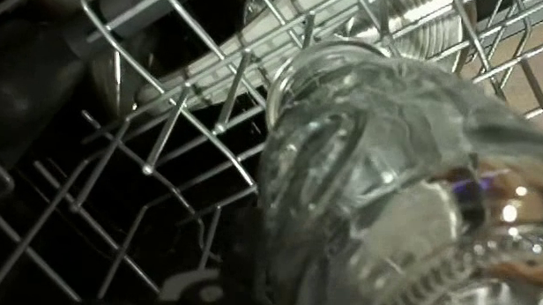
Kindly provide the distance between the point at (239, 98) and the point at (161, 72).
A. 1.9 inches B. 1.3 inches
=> A
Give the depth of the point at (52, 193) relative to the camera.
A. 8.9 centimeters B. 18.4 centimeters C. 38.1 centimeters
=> C
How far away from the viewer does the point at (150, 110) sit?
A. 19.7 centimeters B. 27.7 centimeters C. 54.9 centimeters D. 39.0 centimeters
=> D
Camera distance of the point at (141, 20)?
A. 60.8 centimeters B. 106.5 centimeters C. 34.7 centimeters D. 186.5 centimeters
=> C
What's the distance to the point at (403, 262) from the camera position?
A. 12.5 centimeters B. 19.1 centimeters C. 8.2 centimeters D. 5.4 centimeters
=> A
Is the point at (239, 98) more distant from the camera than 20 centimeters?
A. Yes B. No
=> A
